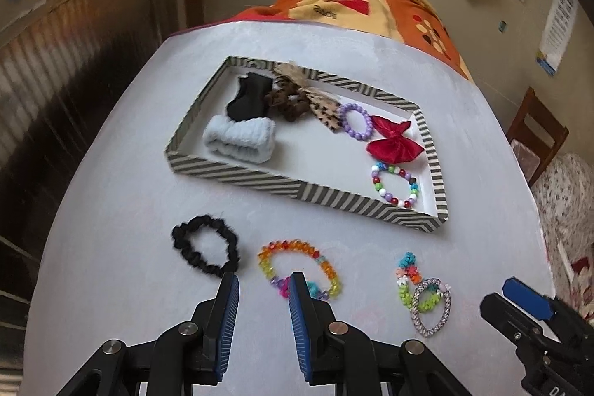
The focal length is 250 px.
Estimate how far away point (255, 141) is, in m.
0.260
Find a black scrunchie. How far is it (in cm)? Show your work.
Location: (180, 233)
Opposite edges: (188, 263), (229, 228)
Apparent span = sqrt((229 - 188)**2 + (263 - 228)**2) = 54 px
Physical span ~ 5.1 cm
Depth = focal length * physical span / apparent span = 250 * 5.1 / 54 = 23.6 cm
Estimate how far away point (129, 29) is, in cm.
40.2
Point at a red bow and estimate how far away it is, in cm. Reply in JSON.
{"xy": [395, 149], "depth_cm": 30.1}
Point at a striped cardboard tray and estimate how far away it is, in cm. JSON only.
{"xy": [224, 169], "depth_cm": 25.5}
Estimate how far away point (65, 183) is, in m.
0.360
